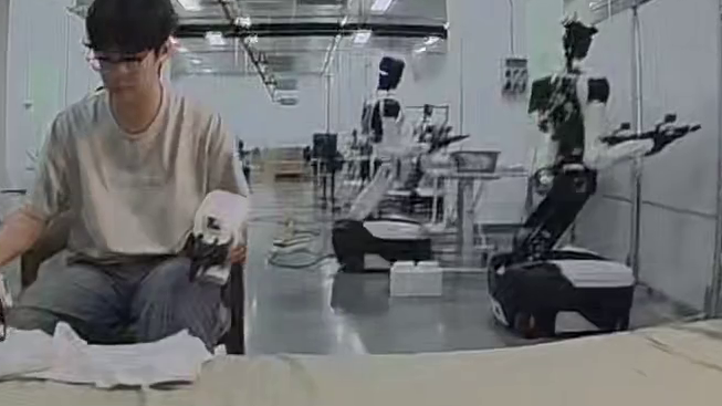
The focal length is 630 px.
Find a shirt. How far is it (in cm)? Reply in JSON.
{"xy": [132, 195], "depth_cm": 152.0}
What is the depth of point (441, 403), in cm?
95.9
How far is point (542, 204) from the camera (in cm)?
300.4
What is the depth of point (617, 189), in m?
3.90
